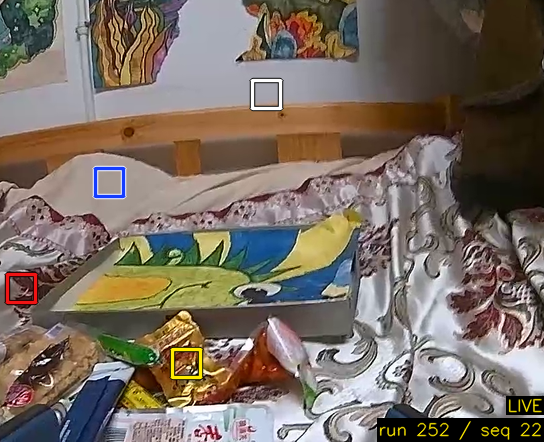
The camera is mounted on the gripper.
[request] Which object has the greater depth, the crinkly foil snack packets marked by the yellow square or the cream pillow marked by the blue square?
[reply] The cream pillow
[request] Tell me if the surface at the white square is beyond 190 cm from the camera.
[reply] Nope
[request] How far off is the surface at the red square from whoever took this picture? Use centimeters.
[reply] About 58.0 cm
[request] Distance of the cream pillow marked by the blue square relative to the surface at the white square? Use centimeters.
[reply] About 34.4 cm
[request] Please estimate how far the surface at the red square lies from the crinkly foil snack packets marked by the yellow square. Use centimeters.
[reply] About 29.3 cm
